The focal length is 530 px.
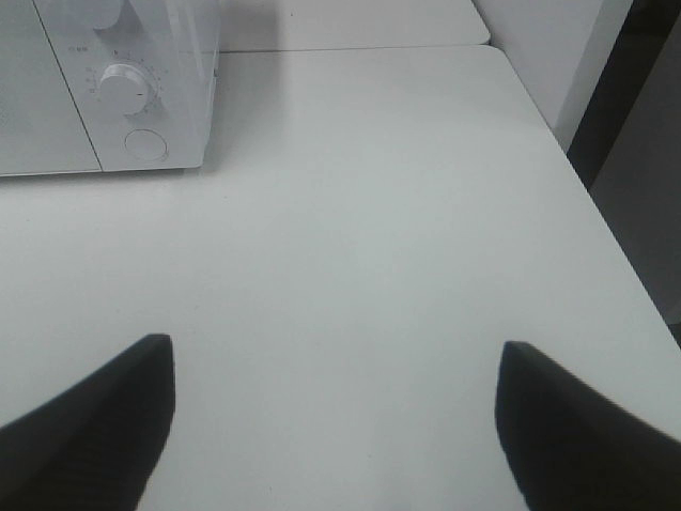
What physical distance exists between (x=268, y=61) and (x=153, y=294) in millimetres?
354

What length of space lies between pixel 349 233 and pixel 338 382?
0.141 meters

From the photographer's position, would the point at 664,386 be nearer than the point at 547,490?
No

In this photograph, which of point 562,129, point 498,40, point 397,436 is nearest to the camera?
point 397,436

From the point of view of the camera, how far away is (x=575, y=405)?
9.2 cm

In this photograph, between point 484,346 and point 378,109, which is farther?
point 378,109

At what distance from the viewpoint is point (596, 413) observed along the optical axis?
0.090 m

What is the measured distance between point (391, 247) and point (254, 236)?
0.119 m

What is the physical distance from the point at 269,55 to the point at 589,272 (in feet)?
1.466

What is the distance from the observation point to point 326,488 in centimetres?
33.4

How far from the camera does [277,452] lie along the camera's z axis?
1.140 ft

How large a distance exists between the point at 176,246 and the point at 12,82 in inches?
7.03

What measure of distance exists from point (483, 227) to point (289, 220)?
0.174 meters

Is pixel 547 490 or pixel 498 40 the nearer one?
pixel 547 490

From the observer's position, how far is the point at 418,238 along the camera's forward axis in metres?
0.466

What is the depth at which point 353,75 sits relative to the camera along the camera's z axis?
632 mm

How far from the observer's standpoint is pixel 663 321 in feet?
1.352

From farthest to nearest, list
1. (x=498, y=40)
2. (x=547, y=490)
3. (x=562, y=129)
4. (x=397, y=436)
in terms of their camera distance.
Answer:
(x=498, y=40), (x=562, y=129), (x=397, y=436), (x=547, y=490)

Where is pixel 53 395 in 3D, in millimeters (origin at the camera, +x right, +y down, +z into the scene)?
(-195, 95, 372)

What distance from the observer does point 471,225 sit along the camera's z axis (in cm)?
47.6

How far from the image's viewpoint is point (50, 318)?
16.19 inches

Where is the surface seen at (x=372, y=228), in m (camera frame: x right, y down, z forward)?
(0.029, -0.024, 0.473)

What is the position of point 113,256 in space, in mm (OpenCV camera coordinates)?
(-189, 0, 450)
